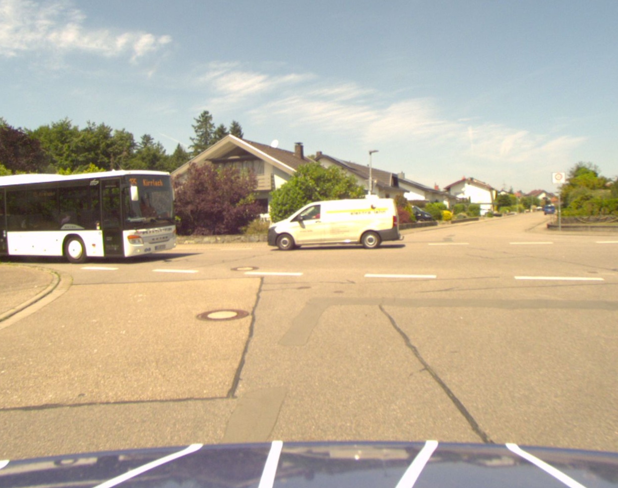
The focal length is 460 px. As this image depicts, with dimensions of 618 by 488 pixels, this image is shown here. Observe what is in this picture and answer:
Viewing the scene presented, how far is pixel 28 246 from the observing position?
51.7ft

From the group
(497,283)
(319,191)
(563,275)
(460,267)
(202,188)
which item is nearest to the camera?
(497,283)

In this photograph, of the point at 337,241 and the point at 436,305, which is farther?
the point at 337,241

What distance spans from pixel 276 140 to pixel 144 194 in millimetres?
27499

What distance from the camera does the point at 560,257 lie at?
1374 centimetres

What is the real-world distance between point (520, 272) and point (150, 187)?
37.2ft

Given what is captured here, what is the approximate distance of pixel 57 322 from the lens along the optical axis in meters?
7.30

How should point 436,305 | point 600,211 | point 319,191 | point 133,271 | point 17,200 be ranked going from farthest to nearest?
point 600,211 → point 319,191 → point 17,200 → point 133,271 → point 436,305

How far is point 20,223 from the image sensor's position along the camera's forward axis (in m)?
18.2

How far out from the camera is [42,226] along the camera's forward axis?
15803 mm

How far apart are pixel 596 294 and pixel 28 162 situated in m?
56.7

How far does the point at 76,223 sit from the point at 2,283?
416 cm

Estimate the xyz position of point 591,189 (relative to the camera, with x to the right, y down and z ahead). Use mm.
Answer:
(32704, -6555, 55909)

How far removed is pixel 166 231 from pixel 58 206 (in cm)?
638

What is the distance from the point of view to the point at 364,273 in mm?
11611

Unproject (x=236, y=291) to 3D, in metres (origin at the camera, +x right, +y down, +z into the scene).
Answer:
(-1.58, 0.97, 9.58)

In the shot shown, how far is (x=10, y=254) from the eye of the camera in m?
16.2

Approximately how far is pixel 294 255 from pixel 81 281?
23.5ft

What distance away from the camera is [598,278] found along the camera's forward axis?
10.2m

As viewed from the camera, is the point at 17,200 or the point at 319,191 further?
the point at 319,191

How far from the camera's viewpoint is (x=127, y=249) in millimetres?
14130

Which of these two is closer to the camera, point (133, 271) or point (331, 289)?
point (331, 289)

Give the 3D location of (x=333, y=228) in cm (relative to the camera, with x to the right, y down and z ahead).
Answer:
(80, -59, 1693)
